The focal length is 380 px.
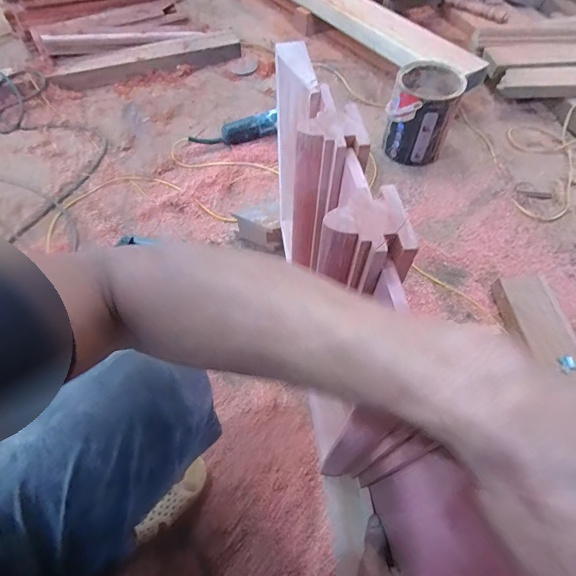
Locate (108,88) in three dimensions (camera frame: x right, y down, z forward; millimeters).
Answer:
(-594, -657, 1264)

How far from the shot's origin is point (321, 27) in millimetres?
1509

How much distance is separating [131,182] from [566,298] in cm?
110.3

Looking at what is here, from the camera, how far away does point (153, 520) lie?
1.878 ft

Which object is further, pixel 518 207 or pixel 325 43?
pixel 325 43

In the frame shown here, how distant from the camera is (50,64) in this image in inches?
48.16

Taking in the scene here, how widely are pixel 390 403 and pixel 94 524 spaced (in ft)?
1.032

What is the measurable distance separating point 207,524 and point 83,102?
4.215 ft

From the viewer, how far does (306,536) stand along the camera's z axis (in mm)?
596

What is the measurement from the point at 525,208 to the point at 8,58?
1.829 meters

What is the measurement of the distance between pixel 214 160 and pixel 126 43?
620 millimetres

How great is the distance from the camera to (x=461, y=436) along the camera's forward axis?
156mm

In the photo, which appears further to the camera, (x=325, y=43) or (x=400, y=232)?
(x=325, y=43)

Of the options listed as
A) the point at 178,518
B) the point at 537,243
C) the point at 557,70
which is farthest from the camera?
the point at 557,70

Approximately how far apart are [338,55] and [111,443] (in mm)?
1537

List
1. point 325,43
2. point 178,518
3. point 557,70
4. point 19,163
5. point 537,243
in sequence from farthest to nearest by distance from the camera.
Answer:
1. point 325,43
2. point 557,70
3. point 19,163
4. point 537,243
5. point 178,518

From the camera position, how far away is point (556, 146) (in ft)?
3.720

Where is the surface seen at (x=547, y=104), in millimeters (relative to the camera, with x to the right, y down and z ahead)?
(826, -584, 1216)

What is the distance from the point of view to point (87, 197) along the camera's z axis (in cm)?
103.2

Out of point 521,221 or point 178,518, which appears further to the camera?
point 521,221

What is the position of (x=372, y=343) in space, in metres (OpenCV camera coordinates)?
(0.039, 0.025, 0.174)

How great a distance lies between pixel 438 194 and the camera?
102.8 cm

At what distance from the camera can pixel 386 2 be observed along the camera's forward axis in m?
1.525
